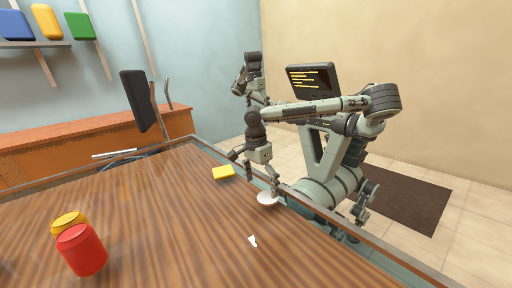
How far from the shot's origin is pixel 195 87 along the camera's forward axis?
2.844 meters

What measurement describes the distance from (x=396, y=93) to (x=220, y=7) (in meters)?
3.103

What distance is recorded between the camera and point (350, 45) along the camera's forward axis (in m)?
2.289

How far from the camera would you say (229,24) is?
2924mm

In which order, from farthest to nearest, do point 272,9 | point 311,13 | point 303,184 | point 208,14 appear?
point 272,9 → point 208,14 → point 311,13 → point 303,184

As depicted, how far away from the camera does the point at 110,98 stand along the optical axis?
2.249 m

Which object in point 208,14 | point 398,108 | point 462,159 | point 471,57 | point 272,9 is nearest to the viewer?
point 398,108

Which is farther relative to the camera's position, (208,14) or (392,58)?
(208,14)

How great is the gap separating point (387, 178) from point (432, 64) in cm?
117.1

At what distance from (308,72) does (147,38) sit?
2.395 meters

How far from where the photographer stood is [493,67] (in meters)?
1.527

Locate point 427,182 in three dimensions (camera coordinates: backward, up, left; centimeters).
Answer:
(-186.2, -38.0, -169.2)

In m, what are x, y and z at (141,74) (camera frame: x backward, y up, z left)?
(-1.720, 0.634, 1.044)

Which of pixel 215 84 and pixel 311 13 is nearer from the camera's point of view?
pixel 311 13

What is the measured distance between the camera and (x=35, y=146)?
1.454m

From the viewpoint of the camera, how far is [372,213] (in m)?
1.579

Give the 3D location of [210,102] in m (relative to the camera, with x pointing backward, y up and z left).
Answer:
(-3.056, 0.672, 0.737)

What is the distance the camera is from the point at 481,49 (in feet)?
5.070

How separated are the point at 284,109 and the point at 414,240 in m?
1.535

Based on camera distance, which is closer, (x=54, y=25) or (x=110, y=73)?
(x=54, y=25)

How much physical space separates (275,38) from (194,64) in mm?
1407

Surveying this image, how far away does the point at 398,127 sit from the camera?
85.44 inches

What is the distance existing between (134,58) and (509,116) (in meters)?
3.719
